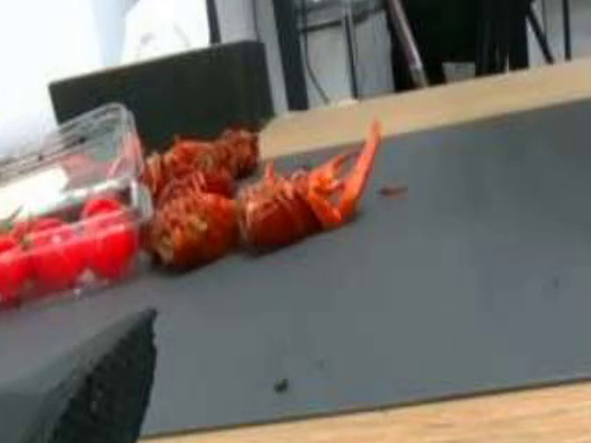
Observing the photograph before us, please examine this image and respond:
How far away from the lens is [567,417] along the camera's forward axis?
182 mm

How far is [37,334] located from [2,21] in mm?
632

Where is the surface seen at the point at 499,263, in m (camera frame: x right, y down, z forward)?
(0.090, 0.014, 0.288)

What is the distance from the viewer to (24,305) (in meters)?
0.390

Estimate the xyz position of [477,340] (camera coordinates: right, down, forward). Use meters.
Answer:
(0.065, 0.032, 0.233)

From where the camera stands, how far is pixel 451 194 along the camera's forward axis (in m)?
0.397

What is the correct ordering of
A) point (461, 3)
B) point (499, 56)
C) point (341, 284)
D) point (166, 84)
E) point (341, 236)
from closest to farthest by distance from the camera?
1. point (341, 284)
2. point (341, 236)
3. point (166, 84)
4. point (499, 56)
5. point (461, 3)

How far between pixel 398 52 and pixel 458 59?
0.778 ft

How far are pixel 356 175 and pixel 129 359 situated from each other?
11.48 inches

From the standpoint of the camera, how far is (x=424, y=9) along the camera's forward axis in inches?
106.90

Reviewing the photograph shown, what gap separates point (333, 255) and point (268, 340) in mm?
81

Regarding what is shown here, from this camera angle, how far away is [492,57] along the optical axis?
2.141m

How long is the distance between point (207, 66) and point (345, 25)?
3.903 feet

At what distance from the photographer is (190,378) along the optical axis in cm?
26.4

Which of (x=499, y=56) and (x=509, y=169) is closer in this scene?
(x=509, y=169)

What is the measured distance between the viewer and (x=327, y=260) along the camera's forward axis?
0.346 metres

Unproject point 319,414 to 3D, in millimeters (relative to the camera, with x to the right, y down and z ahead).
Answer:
(8, 47, 218)

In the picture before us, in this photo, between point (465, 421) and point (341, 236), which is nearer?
point (465, 421)

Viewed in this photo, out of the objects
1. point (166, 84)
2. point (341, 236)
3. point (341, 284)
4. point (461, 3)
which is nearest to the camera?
point (341, 284)

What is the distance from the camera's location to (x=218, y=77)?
775mm

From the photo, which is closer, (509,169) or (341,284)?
(341,284)

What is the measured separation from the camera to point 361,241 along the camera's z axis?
0.361 m
